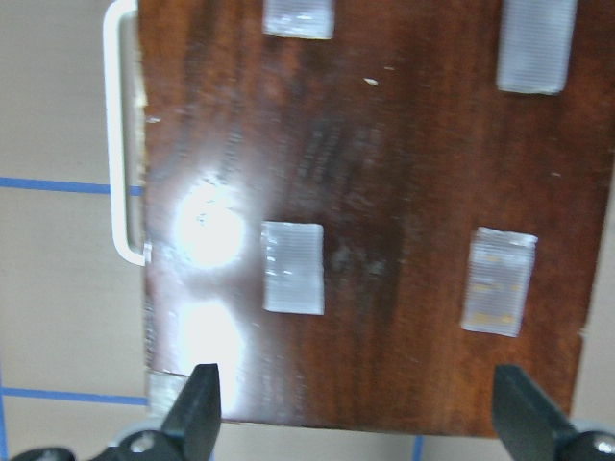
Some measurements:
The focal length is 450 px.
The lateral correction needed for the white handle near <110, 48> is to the left.
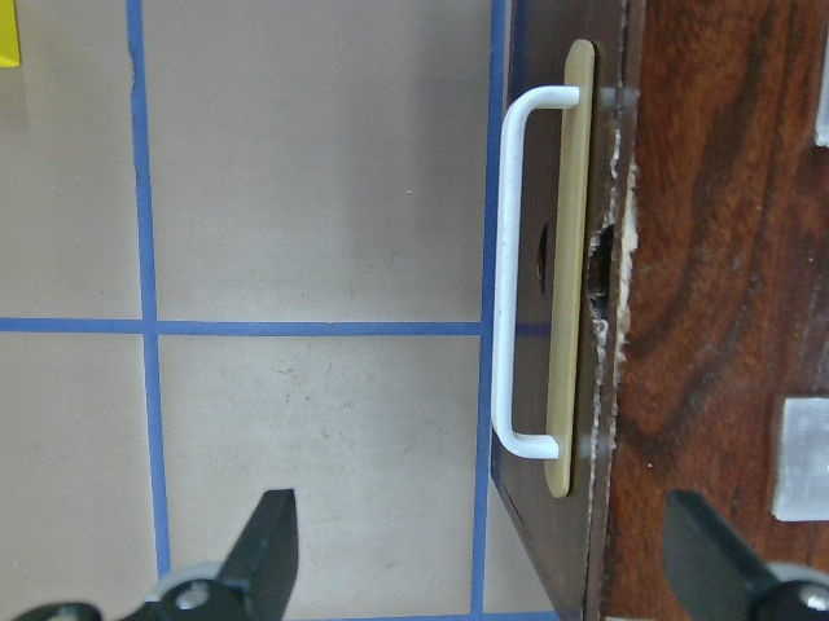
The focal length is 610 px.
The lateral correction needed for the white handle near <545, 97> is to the right.
